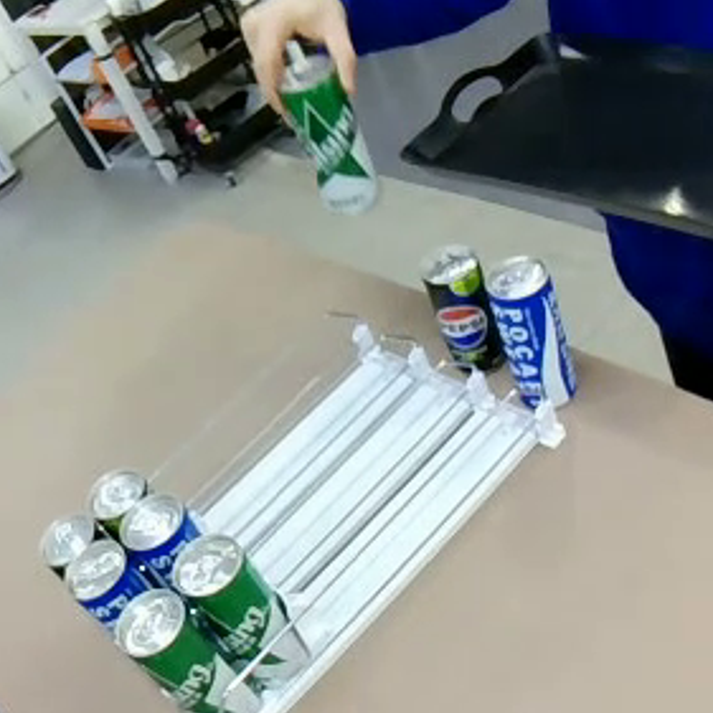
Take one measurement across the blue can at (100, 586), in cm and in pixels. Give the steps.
Actual span ≈ 4.8 cm
Endpoints: (82, 605), (129, 558)
Apparent span = √((129 − 82)² + (605 − 558)²) = 66 px
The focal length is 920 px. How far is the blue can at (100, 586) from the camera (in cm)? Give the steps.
Depth = focal length × actual span / apparent span = 920 × 4.8 / 66 = 66.9 cm
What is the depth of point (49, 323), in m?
3.056
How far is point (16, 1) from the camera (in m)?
3.948
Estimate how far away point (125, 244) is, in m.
3.197
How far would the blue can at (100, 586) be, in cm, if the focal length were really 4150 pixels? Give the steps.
Depth = focal length × actual span / apparent span = 4150 × 4.8 / 66 = 301.8 cm
